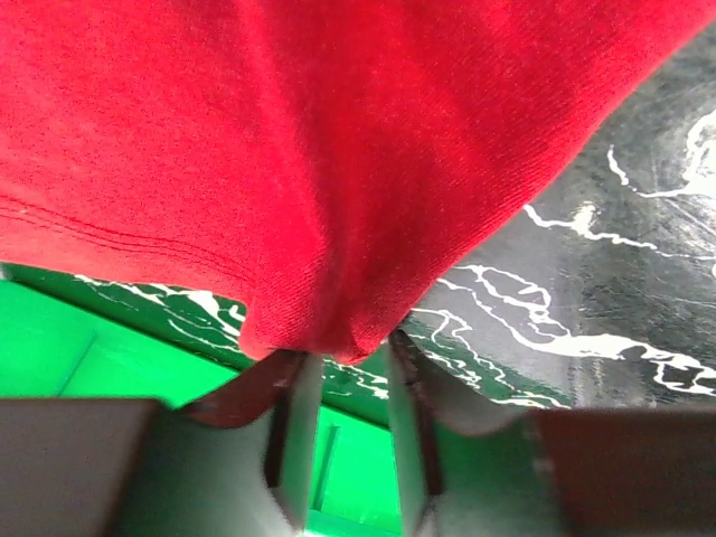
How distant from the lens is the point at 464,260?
0.11 meters

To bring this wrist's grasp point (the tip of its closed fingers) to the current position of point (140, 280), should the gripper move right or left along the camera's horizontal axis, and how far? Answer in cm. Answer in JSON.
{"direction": "left", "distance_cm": 6.4}

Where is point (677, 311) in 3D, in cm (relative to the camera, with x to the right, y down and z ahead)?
(8.1, 1.0, 11.0)

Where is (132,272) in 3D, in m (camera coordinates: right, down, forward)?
(-0.066, 0.000, 0.126)

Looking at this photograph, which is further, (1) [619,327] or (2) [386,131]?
(1) [619,327]

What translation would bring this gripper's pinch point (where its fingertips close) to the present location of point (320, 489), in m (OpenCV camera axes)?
(-0.017, 0.084, 0.057)

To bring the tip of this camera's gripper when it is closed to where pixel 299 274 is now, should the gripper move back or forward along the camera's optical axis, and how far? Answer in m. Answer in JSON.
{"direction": "back", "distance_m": 0.043}

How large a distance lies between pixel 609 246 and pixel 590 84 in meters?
0.04

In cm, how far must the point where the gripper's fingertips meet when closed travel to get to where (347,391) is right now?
7.6

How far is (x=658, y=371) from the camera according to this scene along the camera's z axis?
0.14 meters

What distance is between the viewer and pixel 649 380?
0.14 metres

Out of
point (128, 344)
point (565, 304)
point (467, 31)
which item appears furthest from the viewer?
point (128, 344)

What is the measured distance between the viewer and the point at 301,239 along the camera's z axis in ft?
0.33

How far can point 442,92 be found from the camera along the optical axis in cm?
7.3

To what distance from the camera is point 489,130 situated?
0.247 feet

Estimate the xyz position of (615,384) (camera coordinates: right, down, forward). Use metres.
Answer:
(0.088, 0.038, 0.148)

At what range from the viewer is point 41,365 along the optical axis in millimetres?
174

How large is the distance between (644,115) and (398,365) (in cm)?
6.8

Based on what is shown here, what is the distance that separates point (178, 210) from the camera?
10.7cm

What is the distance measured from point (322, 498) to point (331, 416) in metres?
0.04

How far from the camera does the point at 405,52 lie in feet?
0.23

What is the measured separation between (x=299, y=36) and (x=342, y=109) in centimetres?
1.4

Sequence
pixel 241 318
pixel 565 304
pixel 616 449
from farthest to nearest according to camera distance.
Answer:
1. pixel 241 318
2. pixel 565 304
3. pixel 616 449

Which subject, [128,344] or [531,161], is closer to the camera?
[531,161]

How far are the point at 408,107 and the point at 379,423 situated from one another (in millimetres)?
205

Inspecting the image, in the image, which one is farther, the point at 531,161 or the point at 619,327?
the point at 619,327

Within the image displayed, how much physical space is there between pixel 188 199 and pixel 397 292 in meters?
0.06
